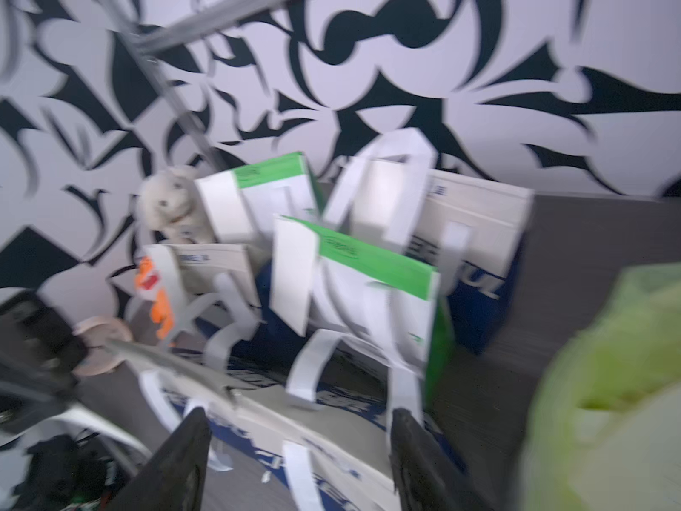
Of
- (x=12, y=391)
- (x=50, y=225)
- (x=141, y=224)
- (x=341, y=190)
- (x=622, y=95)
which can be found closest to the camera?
(x=12, y=391)

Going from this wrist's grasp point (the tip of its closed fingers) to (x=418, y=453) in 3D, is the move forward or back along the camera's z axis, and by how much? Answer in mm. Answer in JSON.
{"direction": "back", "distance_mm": 21}

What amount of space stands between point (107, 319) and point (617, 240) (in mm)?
964

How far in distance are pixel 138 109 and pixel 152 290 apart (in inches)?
18.00

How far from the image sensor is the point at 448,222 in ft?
1.04

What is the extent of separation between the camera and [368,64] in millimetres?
541

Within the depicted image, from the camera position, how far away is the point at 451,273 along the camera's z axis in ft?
1.11

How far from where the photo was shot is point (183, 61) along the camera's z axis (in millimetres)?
686

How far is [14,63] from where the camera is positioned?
19.48 inches

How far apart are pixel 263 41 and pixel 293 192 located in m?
0.35

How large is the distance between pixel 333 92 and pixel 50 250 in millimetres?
724

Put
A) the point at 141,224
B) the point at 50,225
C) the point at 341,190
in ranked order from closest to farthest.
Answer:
the point at 341,190, the point at 50,225, the point at 141,224

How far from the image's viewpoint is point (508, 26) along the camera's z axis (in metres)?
0.44

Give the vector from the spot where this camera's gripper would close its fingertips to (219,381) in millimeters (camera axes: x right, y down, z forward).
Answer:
(-104, 60, 163)

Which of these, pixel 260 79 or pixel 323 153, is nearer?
pixel 260 79

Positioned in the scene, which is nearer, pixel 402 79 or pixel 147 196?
pixel 402 79

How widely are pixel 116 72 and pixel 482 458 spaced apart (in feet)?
3.36

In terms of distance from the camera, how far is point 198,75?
0.70 m

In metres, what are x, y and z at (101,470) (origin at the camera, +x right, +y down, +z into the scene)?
(-0.426, 0.359, 0.460)

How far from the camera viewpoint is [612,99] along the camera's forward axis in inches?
18.09

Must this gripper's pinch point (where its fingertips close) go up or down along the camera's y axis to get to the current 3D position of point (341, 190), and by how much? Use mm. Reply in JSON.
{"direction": "up", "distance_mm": 122}

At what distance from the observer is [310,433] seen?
0.21 meters

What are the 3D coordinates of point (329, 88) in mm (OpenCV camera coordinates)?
(-27, -327, 606)

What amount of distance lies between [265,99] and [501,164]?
53.6 centimetres

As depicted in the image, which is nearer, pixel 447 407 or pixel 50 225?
pixel 447 407

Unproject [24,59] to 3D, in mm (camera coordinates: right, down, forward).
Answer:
(-638, -371, 507)

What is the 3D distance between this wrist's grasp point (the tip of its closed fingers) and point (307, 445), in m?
0.15
